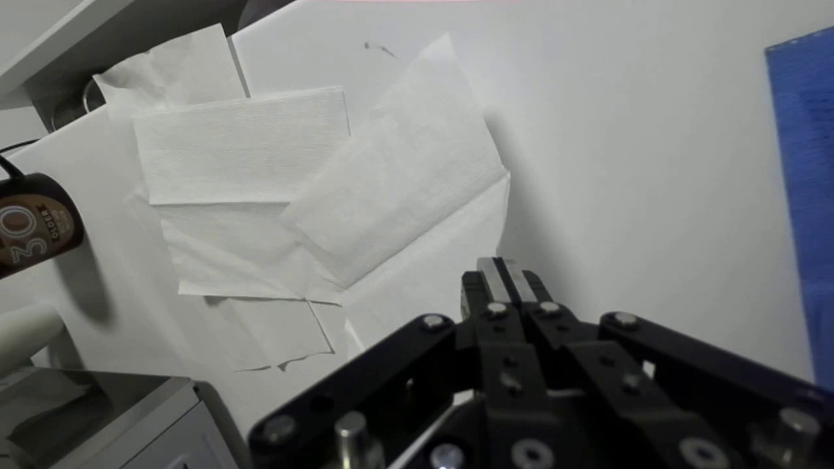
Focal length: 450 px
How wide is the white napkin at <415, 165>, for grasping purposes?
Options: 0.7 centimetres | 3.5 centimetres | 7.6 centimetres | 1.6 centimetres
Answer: 7.6 centimetres
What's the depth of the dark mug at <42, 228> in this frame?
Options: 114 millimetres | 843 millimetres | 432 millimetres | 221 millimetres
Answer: 432 millimetres
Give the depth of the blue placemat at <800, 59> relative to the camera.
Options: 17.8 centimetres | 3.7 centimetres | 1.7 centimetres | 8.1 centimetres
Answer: 17.8 centimetres
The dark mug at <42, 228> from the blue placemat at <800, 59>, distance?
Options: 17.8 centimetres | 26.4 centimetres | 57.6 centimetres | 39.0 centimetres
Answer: 57.6 centimetres
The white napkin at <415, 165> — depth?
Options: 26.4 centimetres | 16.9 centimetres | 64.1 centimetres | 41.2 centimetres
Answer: 26.4 centimetres
